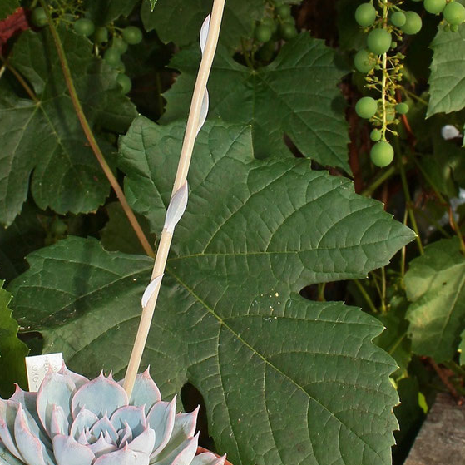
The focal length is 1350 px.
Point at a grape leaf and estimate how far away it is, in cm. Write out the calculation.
Pixel: (239, 304)
Opposite edges: (124, 170), (393, 425)
Size in the image = √((393 - 124)² + (425 - 170)²) = 371 px
Physical size ≈ 18.4 cm
Depth = focal length · physical size / size in the image = 1350 · 18.4 / 371 = 67.0 cm
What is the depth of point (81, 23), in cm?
91.9
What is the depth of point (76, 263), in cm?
69.7
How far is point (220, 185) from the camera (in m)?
0.699
